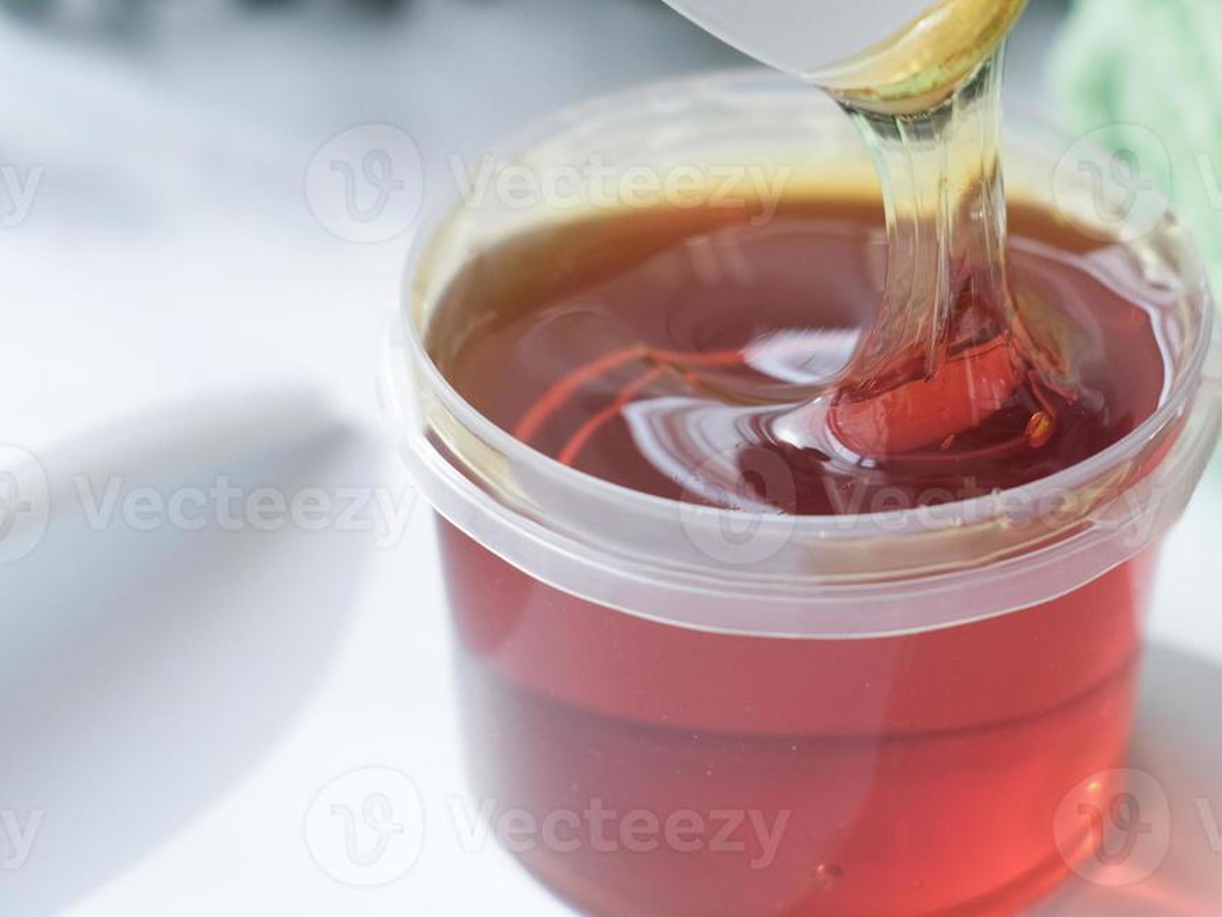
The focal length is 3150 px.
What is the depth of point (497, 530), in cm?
38.5
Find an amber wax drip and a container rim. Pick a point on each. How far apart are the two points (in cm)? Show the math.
Amber wax drip: at (948, 242), depth ≈ 40.0 cm
Container rim: at (809, 542), depth ≈ 36.9 cm
Offset across the image ≈ 3.9 cm
Depth offset = 40.0 - 36.9 = 3.1 cm
Distance = sqrt(offset across the image^2 + depth offset^2) = sqrt(3.9^2 + 3.1^2) = 5.0 cm
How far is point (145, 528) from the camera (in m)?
0.463
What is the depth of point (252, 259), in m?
0.521
